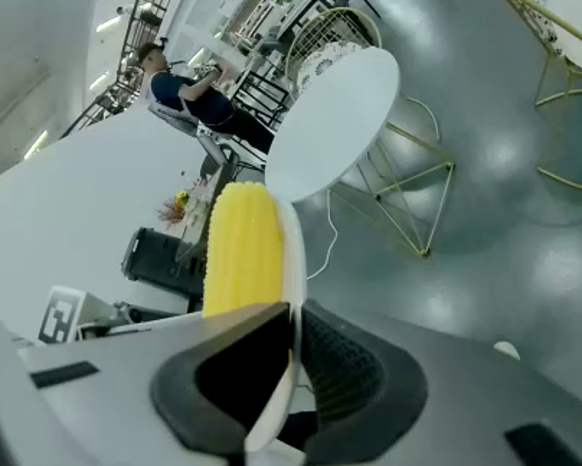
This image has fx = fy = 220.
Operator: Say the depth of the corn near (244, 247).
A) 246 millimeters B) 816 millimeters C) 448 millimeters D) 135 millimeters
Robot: D)
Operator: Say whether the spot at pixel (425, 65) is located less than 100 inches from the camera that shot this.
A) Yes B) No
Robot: A)
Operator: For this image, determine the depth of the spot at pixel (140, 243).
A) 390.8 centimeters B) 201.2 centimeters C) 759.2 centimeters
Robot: B)
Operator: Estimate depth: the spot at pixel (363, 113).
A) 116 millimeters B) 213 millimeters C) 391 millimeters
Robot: C)
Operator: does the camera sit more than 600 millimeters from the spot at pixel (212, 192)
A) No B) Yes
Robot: B)
